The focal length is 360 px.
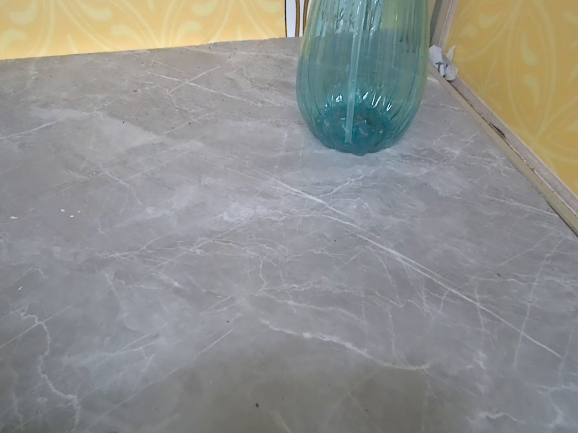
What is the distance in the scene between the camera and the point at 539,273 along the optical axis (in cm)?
22.6

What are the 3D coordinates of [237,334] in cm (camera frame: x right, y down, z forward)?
(-2.7, 5.8, 18.4)

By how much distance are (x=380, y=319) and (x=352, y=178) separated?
0.375ft

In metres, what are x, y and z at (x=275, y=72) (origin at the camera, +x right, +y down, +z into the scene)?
(-0.015, -0.141, 0.396)

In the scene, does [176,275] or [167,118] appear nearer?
[176,275]

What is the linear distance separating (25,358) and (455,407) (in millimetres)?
209

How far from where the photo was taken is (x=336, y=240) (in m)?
0.233

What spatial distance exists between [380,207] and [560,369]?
13.2 cm

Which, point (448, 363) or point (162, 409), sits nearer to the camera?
point (162, 409)

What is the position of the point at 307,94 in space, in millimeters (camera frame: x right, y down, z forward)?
(15, -86, 284)

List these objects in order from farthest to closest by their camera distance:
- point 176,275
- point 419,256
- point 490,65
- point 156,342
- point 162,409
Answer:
point 490,65, point 419,256, point 176,275, point 156,342, point 162,409

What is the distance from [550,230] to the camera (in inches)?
10.07

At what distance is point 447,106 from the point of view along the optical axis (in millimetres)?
365

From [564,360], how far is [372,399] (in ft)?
0.352

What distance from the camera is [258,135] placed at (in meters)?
0.310

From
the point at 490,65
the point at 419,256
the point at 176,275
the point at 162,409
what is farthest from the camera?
the point at 490,65

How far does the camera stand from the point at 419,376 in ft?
0.572

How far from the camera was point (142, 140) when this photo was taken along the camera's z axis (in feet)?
0.971

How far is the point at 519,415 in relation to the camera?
16.5 centimetres

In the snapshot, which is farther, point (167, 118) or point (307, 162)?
point (167, 118)

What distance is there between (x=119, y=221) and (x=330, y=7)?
18.7cm

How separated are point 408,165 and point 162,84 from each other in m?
0.247

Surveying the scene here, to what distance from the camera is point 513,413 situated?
0.165 meters
